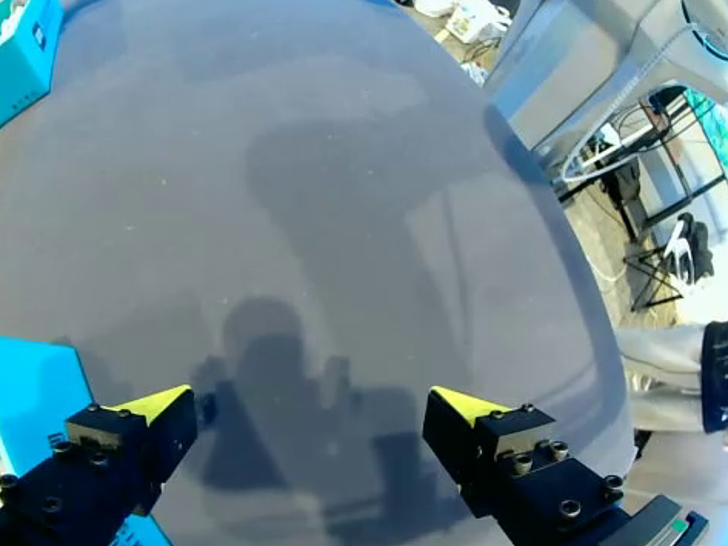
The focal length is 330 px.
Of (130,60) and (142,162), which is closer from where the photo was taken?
(142,162)

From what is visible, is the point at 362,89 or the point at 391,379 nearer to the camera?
the point at 391,379

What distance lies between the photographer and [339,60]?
0.39m

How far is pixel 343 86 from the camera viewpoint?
0.38 m

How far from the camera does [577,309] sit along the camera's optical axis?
0.39 meters

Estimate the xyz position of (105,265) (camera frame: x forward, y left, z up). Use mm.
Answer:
(246, 252, 7)

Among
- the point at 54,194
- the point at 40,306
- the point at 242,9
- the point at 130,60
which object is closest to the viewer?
the point at 40,306

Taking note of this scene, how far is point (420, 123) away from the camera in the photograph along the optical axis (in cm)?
39.0

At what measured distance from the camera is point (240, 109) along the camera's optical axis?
328mm

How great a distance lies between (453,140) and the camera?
1.301 ft

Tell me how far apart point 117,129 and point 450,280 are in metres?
0.43

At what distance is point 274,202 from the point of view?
31.0cm

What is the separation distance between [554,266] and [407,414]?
0.28m

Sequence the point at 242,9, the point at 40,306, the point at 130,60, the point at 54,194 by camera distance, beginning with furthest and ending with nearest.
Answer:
the point at 242,9, the point at 130,60, the point at 54,194, the point at 40,306

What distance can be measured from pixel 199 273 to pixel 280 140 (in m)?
0.17

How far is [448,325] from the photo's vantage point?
32.7 cm

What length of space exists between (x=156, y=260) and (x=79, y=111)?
0.28 m

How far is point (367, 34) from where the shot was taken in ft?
1.39

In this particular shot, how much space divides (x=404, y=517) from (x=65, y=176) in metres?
0.54

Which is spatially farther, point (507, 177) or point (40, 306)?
point (507, 177)

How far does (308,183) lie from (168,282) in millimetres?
172

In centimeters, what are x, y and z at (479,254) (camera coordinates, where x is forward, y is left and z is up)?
(35.9, -13.4, 2.1)

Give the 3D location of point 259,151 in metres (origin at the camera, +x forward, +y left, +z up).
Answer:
(0.320, 0.110, 0.132)
